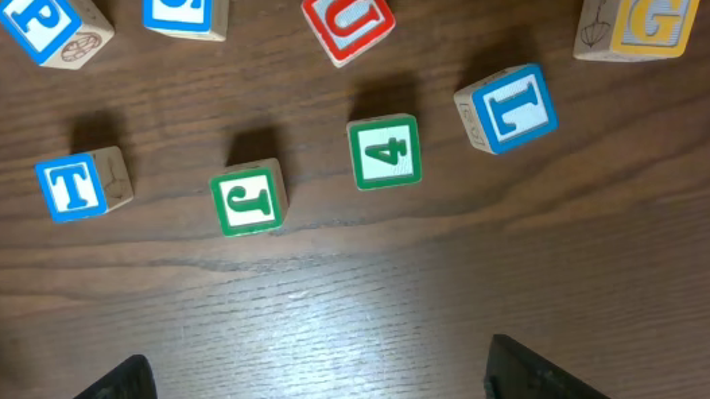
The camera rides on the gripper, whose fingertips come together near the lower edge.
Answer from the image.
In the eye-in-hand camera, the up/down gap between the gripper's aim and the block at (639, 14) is 7 cm up.
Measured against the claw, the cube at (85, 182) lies left.
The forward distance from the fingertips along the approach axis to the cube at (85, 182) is 12 cm.
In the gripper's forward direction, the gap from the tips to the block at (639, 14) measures 12 cm.
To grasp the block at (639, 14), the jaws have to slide right.
